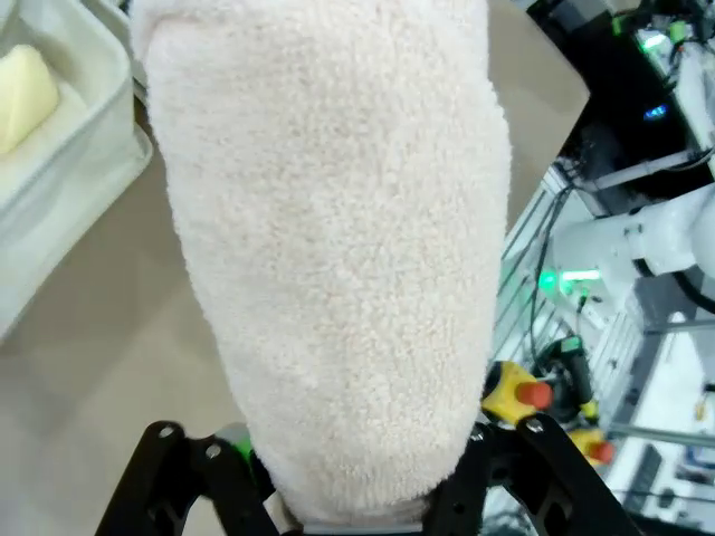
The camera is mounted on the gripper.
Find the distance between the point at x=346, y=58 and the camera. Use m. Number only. 0.052
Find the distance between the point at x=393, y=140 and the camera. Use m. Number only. 0.057
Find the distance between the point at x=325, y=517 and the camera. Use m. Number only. 0.089
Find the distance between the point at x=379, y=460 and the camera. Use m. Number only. 0.080
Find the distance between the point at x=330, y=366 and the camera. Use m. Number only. 0.071
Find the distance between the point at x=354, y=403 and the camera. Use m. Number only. 0.074
